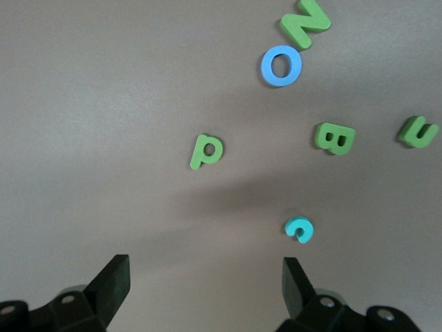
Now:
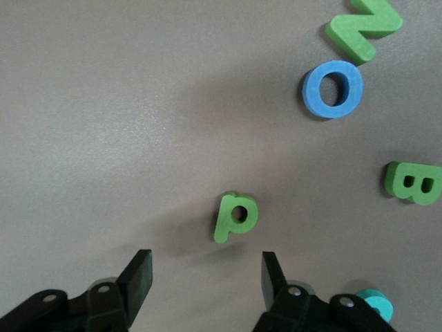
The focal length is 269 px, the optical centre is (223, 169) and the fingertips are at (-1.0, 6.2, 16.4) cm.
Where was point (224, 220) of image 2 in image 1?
[198, 153]
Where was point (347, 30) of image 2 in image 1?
[293, 25]
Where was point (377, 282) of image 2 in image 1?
[305, 211]
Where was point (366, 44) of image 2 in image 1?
[305, 36]
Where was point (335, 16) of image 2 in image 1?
[285, 14]
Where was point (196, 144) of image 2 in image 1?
[183, 97]
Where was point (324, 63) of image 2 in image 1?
[275, 46]
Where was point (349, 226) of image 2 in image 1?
[287, 167]
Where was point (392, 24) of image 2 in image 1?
[323, 24]
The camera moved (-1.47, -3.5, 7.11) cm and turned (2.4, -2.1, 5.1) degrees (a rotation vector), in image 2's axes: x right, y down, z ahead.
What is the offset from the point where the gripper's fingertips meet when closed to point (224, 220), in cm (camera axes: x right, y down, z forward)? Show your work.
Same point in image 1: (198, 153)
Lens distortion: small
Corrected for the turn = (198, 153) rotated by (-2.4, 2.1, -5.1) degrees = (207, 166)
Shift in y = 166 − 220 = -54 px
Pixels from centre = 166 − 169 = -3 px
Depth = (focal length × move down − pixels from centre × move ahead) / shift = (269 × (-3.5) − (-3) × 7.11) / (-54) = (-941.5 − (-21.33)) / (-54) = -920.17 / (-54) = 17.0 cm
Right of the camera = (x − centre x) × depth / focal length = (224 − 223) × 17.0 / 269 = 0.1 cm
Down from the camera = (y − centre y) × depth / focal length = (220 − 169) × 17.0 / 269 = 3.2 cm
Offset = (right, down, depth) − fingertips = (0.1, 3.2, 17.0) − (-1.0, 6.2, 16.4) = (1.1, -3.0, 0.6) cm
Between the fingers? no
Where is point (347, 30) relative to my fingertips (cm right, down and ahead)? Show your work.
Same point in image 1: (293, 25)
Lens distortion: small
Corrected for the turn = (293, 25) rotated by (-2.4, 2.1, -5.1) degrees = (289, 32)
Shift in x = 289 − 347 = -58 px
Pixels from centre = 289 − 223 = 66 px
Depth = (focal length × move right − pixels from centre × move ahead) / shift = (269 × (-1.47) − 66 × 7.11) / (-58) = (-395.43 − 469.26) / (-58) = -864.69 / (-58) = 14.9 cm
Right of the camera ≈ 7.0 cm
Down from the camera ≈ -7.8 cm
Offset = (right, down, depth) − fingertips = (7.0, -7.8, 14.9) − (-1.0, 6.2, 16.4) = (8.0, -14.0, -1.5) cm
Between the fingers? no
